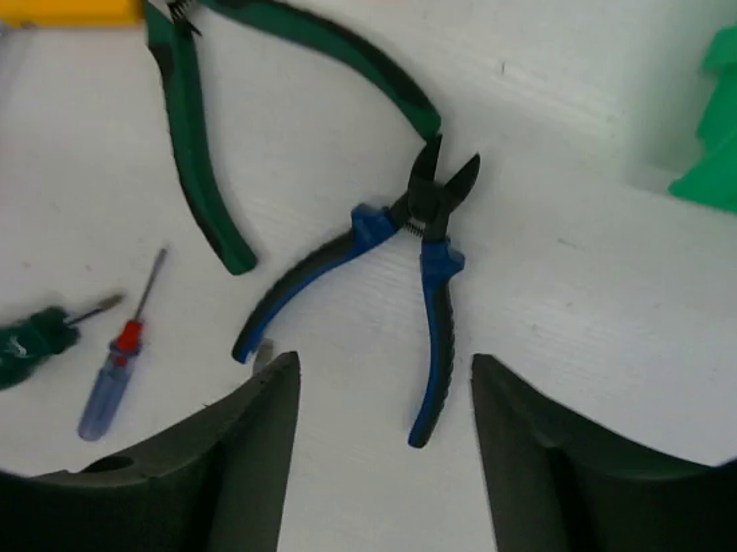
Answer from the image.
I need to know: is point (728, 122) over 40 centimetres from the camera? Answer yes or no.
no
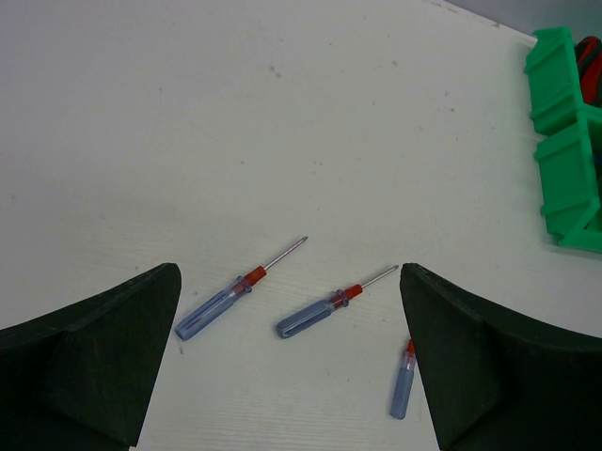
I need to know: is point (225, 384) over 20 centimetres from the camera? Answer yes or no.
yes
